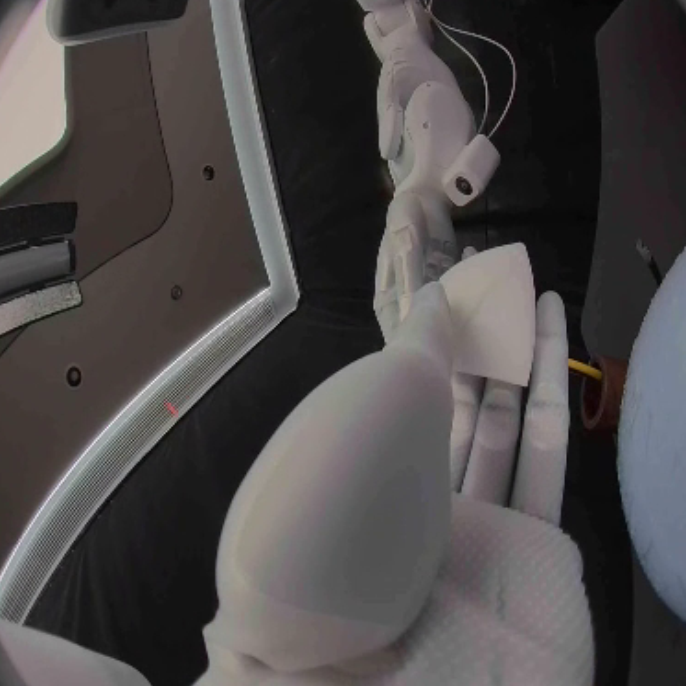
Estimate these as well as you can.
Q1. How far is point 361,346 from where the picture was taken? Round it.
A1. 113 cm

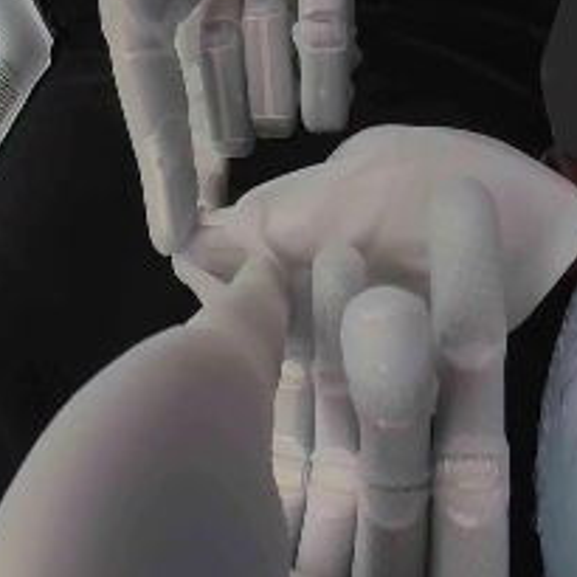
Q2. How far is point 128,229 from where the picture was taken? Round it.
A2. 82 cm

